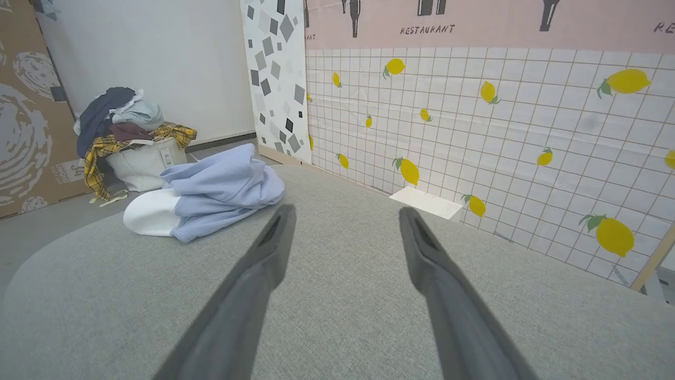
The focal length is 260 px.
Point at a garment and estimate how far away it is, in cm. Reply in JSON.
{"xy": [95, 122], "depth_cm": 108.9}
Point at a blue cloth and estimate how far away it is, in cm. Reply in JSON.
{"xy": [225, 185], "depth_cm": 35.2}
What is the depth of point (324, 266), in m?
0.299
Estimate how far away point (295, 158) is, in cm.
146.7
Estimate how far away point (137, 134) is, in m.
1.165
